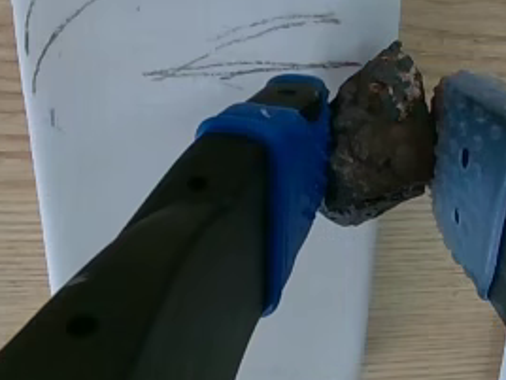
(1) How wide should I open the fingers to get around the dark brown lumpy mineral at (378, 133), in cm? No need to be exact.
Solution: Just about 2cm.
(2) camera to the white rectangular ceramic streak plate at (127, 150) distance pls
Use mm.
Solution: 122mm from the camera.
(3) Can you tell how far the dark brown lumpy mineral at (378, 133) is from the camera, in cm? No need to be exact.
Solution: It's roughly 13cm from the lens.
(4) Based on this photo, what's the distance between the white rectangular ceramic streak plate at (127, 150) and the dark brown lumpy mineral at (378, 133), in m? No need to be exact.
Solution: Somewhere around 0.04m.
